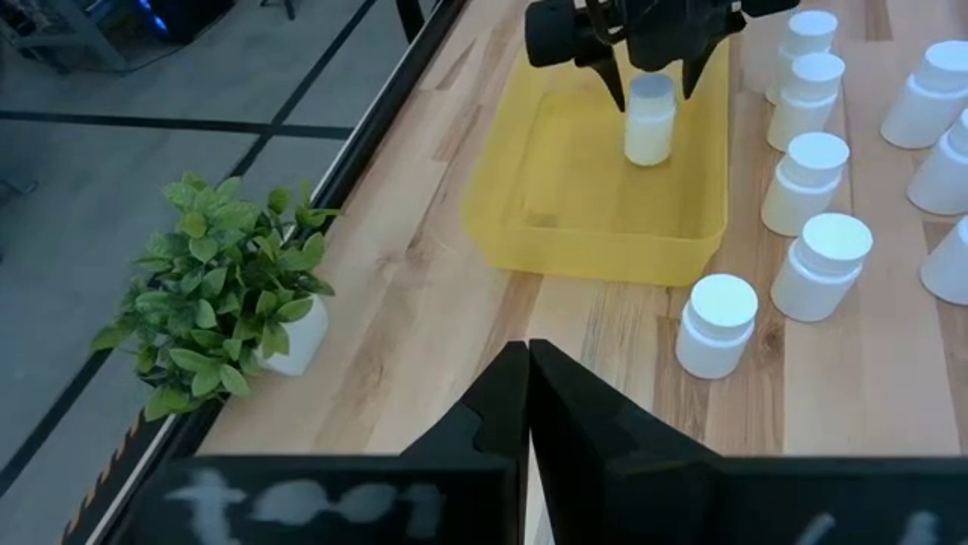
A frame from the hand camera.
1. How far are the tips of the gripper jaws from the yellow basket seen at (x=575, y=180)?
The fingertips are 36.5 cm from the yellow basket seen at (x=575, y=180).
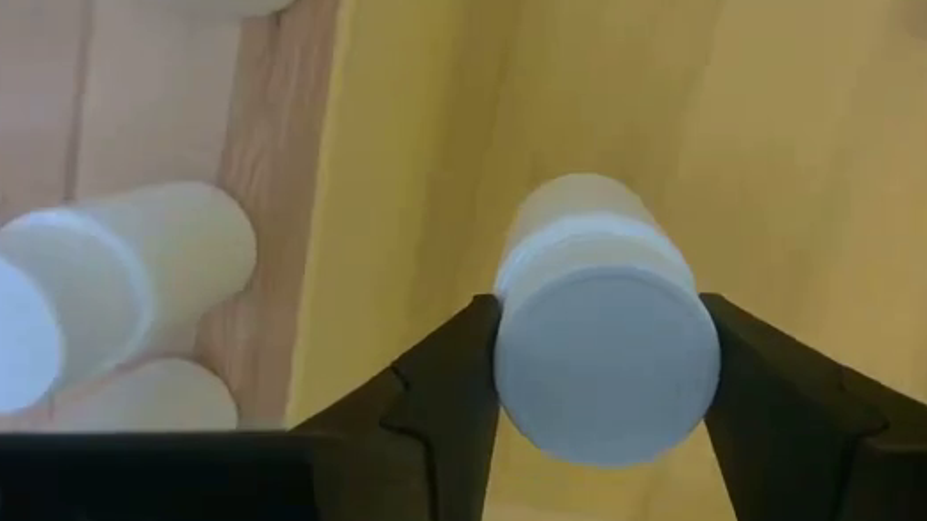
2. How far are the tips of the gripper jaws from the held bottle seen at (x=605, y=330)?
The fingertips are 2.0 cm from the held bottle seen at (x=605, y=330).
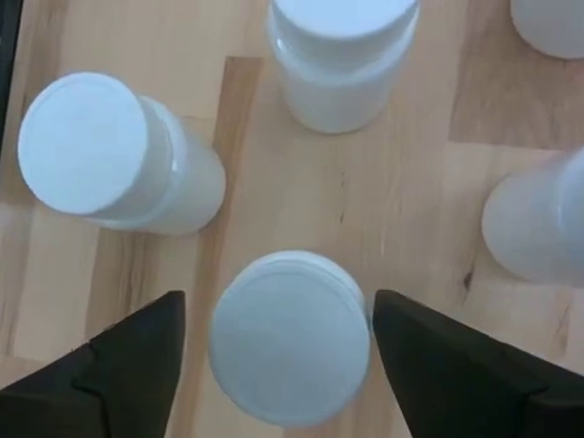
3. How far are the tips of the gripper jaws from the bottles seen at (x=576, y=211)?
The fingertips are 7.1 cm from the bottles seen at (x=576, y=211).
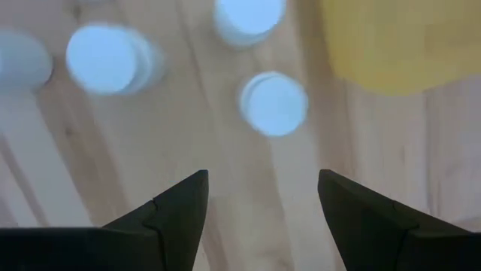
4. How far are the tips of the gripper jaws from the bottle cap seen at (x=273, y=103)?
The fingertips are 5.1 cm from the bottle cap seen at (x=273, y=103).
